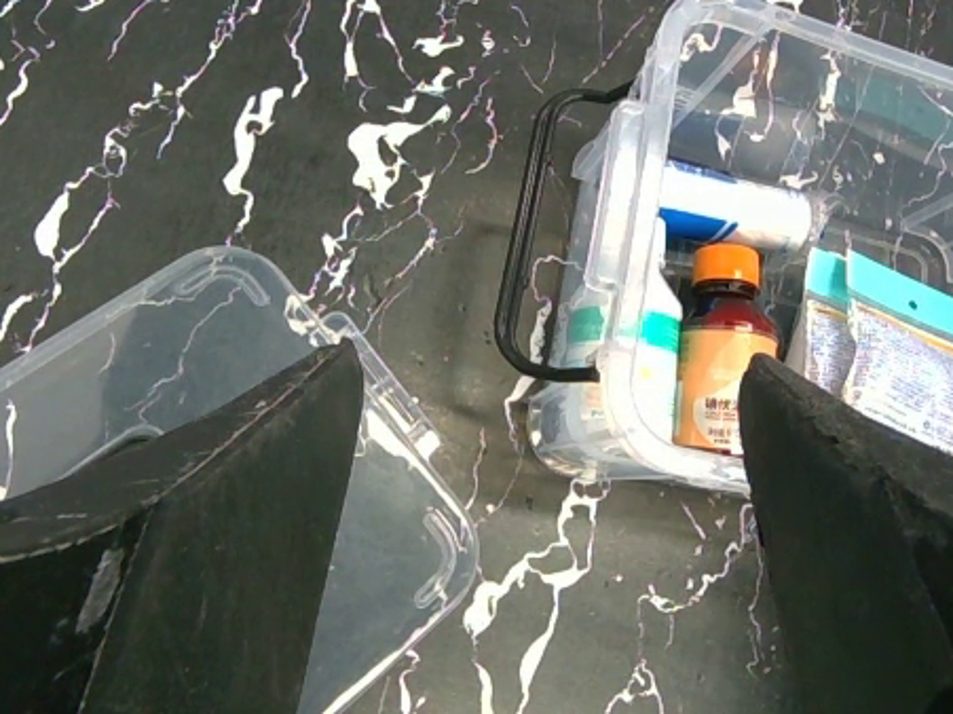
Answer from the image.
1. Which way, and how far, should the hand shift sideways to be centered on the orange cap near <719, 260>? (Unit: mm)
Looks like 71mm right.
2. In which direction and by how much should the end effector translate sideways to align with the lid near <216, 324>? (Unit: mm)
Maybe 133mm left.
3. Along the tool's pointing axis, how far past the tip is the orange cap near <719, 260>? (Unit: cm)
Around 15.0cm to go.
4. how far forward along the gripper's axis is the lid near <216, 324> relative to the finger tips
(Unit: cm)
It's 11.1cm.
